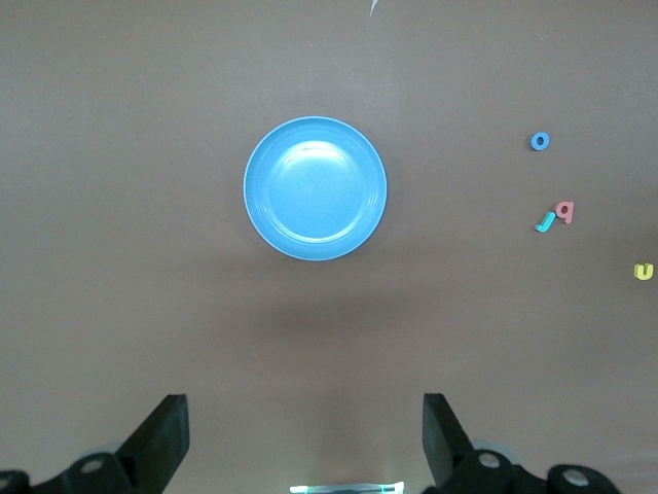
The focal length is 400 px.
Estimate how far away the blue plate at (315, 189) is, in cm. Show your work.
Physical span ≈ 19.8 cm
Edges: (315, 116), (315, 260)
Apparent span = 260 - 116 = 144 px
Distance = focal length × physical span / apparent span = 400 × 19.8 / 144 = 55.0 cm
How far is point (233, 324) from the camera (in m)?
0.614
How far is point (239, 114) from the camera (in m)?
0.548
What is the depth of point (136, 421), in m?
0.648
